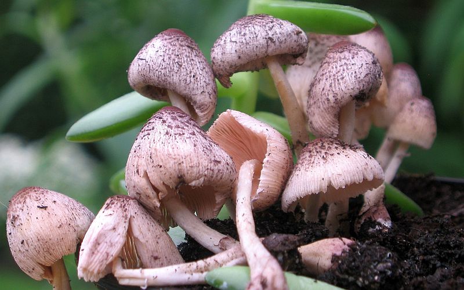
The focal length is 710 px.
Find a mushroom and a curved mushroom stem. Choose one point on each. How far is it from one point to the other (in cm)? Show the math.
Mushroom: at (180, 175), depth ~ 19.2 cm
Curved mushroom stem: at (177, 270), depth ~ 18.9 cm
Gap across the image ~ 2.5 cm
Depth gap = 19.2 - 18.9 = 0.3 cm
Straight-line distance = sqrt(gap across the image**2 + depth gap**2) = sqrt(2.5**2 + 0.3**2) = 2.5 cm
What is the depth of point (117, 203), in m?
0.196
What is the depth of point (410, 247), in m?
0.210
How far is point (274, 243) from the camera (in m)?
0.187
